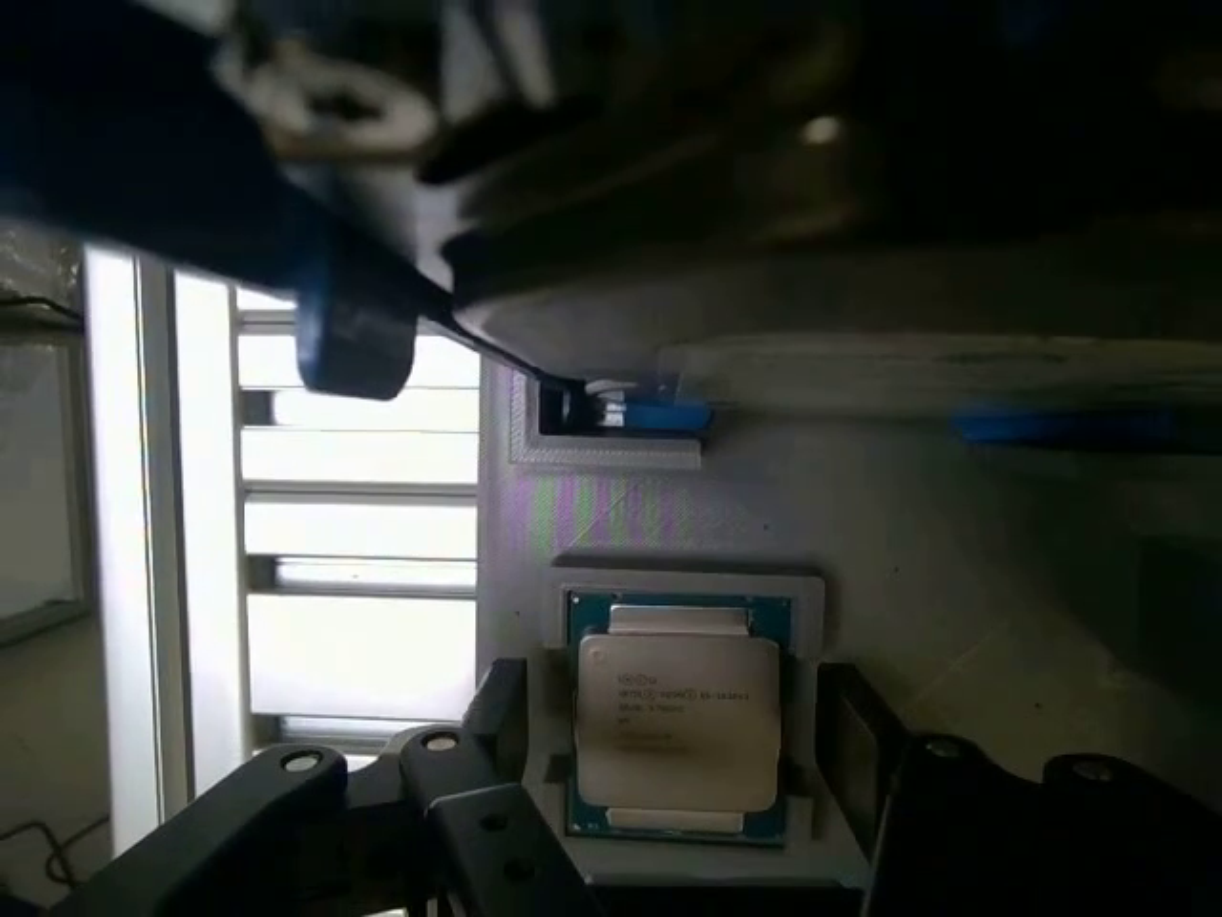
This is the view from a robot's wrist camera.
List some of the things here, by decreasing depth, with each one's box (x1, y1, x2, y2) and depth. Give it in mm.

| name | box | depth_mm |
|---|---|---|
| blue plastic part | [565, 590, 792, 848] | 159 |
| blue plastic part | [622, 397, 714, 434] | 157 |
| silver computer processor | [575, 609, 781, 827] | 155 |

